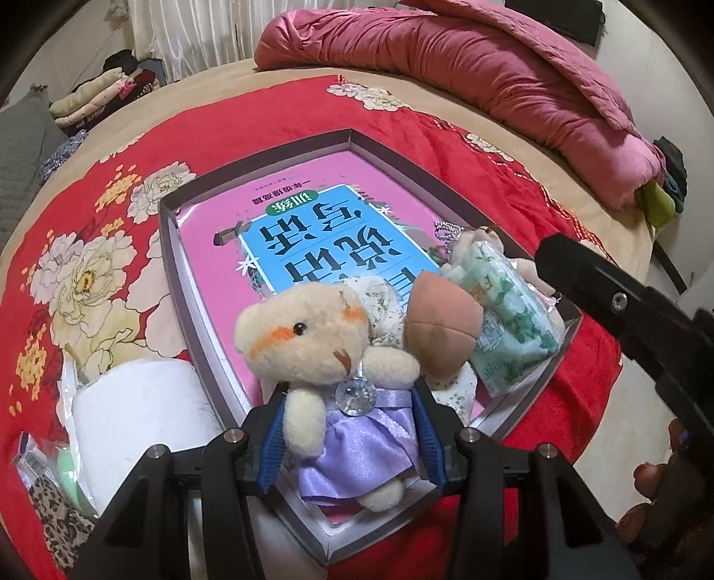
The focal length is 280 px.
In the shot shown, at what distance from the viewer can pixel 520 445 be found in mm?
128

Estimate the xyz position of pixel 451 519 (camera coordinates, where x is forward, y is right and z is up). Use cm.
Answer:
(10.9, 5.2, -11.2)

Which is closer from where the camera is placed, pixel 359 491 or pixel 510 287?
pixel 359 491

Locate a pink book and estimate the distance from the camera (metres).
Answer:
(285, 232), 0.210 metres

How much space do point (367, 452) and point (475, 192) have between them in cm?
26.0

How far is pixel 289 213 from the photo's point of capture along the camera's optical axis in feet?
0.727

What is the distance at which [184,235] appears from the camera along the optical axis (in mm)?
203

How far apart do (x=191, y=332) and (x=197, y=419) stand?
0.062m

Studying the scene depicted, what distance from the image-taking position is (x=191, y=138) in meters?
0.321

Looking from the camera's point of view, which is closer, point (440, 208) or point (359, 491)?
point (359, 491)

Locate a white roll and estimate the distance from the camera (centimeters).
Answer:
(133, 410), 7.7 centimeters

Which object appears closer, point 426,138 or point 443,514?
point 443,514

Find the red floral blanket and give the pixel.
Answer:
(111, 188)

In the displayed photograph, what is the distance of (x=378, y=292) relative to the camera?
5.89 inches

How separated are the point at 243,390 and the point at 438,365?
110mm

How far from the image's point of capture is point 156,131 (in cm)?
34.5

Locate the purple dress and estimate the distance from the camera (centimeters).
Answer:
[355, 455], 8.4 centimeters

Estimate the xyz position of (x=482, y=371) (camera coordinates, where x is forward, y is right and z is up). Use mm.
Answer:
(140, 72, -34)

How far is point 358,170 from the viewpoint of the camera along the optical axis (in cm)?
26.0

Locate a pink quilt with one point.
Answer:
[469,58]

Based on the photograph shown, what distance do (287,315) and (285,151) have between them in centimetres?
22.8

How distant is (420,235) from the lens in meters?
0.215
